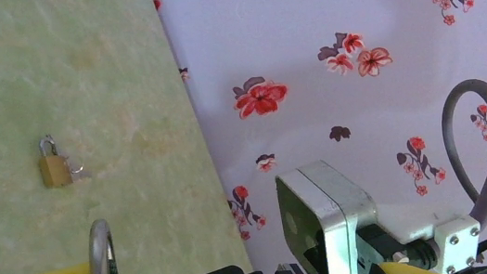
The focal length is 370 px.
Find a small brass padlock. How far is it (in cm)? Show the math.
Position in the image: (57, 175)
Endpoints: (39, 165), (65, 157)
Size in the image = sqrt((65 - 39)**2 + (165 - 157)**2) = 27 px
Real size ~ 2.3 cm
Distance = focal length * real size / size in the image = 370 * 2.3 / 27 = 31.5 cm
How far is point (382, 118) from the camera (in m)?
0.742
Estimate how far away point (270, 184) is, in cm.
78.5
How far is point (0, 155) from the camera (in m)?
0.259
